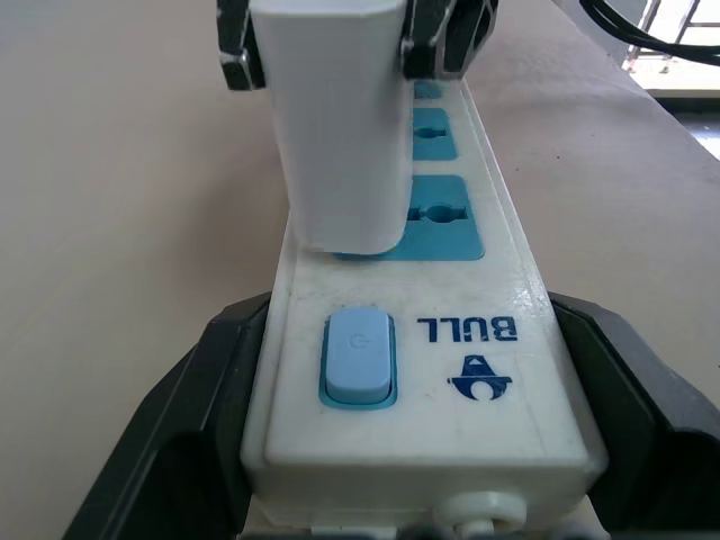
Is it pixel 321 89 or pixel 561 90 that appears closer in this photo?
pixel 321 89

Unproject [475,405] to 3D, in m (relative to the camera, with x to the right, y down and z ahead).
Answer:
(0.019, 0.022, 0.073)

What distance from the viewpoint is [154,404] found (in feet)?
0.207

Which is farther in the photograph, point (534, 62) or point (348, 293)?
point (534, 62)

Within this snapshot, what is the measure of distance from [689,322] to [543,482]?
0.275 feet

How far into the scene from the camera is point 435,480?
70mm

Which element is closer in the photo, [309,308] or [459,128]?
[309,308]

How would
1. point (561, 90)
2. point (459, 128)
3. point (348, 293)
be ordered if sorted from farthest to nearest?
point (561, 90) > point (459, 128) > point (348, 293)

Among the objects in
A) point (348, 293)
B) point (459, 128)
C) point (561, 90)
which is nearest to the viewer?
point (348, 293)

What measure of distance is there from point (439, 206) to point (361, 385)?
55 mm

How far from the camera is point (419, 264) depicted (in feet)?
0.317

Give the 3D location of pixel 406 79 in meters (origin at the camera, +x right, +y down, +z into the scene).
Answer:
(0.007, -0.030, 0.069)

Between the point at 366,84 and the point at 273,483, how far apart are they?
0.064 m

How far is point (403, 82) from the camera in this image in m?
0.070

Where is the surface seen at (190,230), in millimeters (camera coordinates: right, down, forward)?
(-57, -14, 149)

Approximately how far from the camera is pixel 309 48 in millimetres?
63

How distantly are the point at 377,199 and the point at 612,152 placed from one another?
5.91 inches

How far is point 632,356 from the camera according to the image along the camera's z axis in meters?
0.068

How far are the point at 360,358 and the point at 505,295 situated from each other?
34 millimetres

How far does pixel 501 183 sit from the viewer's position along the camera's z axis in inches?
4.62

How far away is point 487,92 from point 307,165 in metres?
0.175

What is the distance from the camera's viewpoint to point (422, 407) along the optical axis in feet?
0.239

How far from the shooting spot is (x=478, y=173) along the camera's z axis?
0.399ft
